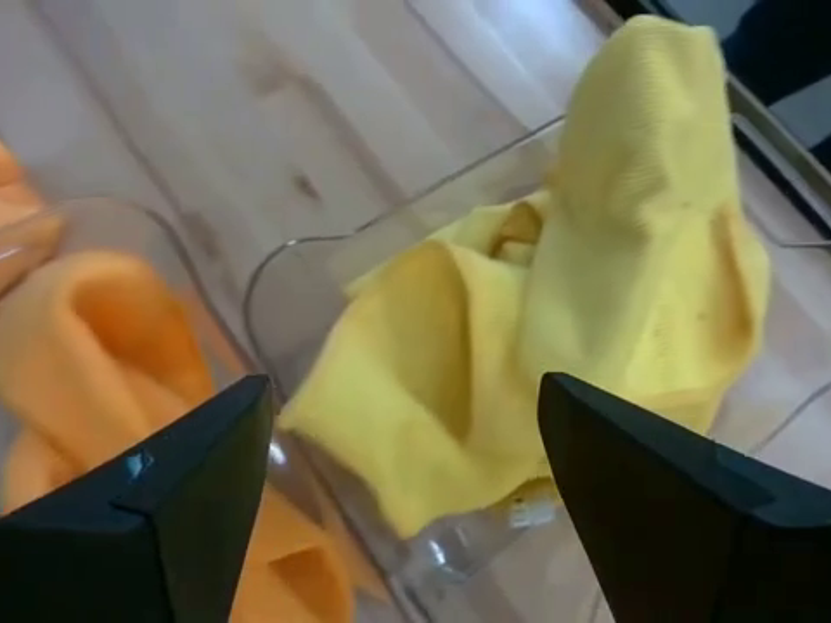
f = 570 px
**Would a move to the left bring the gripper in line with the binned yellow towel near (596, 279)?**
No.

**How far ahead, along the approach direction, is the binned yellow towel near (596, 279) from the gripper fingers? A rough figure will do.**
0.10 m.

